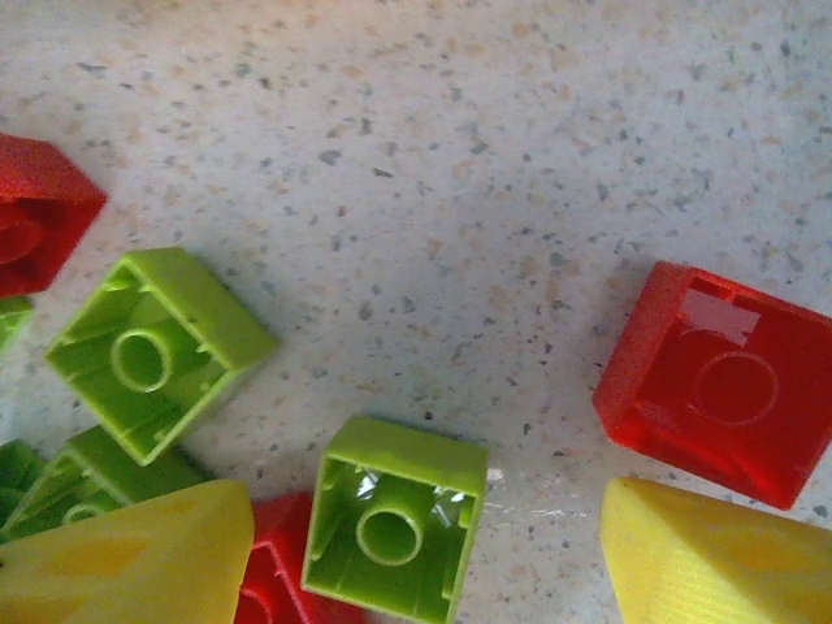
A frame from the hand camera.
In the robot's wrist image, does the tool tip move up or down to aim at the red lego at (715, 386)?

up

Robot, how far forward along the tool axis is the green brick at (94, 480) from your fingertips? Don't use digits.

two centimetres

Operator here: in the gripper camera, should I jog up or down to aim at the green lego at (163, 343)?

up

does the gripper need to shift left to line up with the green lego at (163, 343)

yes

Estimate how much forward motion is left before the fingertips draw level with the green lego at (163, 343). Don't use digits.

two centimetres

Do I correct left or right to get aligned with the red lego at (715, 386)?

right

teleop check: sideways distance from claw to the green brick at (94, 480)? Don't use digits.

left: eight centimetres

